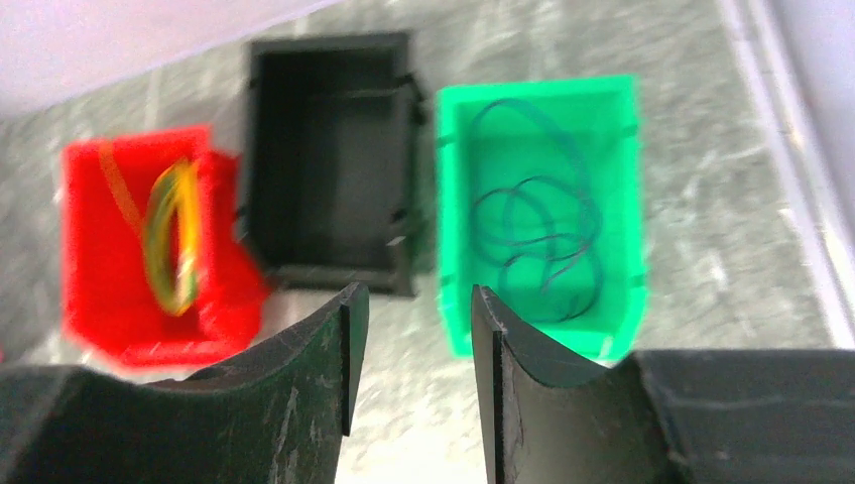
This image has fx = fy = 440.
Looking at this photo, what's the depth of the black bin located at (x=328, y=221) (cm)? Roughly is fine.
Roughly 37 centimeters

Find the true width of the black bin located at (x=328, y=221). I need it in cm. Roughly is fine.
Roughly 12 centimeters

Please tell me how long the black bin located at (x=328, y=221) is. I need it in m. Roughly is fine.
Roughly 0.18 meters

